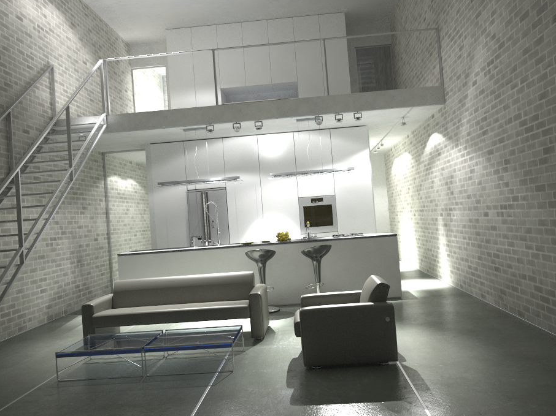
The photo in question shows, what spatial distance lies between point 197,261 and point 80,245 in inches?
105

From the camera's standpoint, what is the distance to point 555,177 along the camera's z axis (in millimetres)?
5113

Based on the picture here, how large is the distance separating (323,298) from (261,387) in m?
1.42

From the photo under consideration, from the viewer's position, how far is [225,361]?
535 cm

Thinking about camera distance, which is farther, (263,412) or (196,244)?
(196,244)

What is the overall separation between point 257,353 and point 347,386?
1455 mm

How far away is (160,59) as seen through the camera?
13.5 m

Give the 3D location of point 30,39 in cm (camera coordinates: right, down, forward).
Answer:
(-392, -268, 856)

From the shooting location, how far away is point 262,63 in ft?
41.3

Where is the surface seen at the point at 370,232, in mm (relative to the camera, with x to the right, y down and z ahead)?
(1741, 462, 10288)

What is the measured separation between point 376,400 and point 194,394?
145 centimetres

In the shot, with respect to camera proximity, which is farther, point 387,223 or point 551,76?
point 387,223

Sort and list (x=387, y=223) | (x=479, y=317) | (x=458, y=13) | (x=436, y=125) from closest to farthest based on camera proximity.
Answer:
1. (x=479, y=317)
2. (x=458, y=13)
3. (x=436, y=125)
4. (x=387, y=223)

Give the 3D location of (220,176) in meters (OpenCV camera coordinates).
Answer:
(-1.12, -0.60, 10.47)

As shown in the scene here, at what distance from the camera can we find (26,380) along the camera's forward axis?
17.0 feet

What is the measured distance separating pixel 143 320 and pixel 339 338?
2.47 metres

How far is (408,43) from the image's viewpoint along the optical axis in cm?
1126

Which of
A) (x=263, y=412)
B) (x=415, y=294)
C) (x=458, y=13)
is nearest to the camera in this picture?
(x=263, y=412)

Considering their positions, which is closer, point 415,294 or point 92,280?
point 415,294

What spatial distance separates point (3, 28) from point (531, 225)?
7463 mm

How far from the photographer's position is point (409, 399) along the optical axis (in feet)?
12.8

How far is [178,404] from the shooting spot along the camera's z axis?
4.17 meters

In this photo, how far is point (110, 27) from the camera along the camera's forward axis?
12281 millimetres
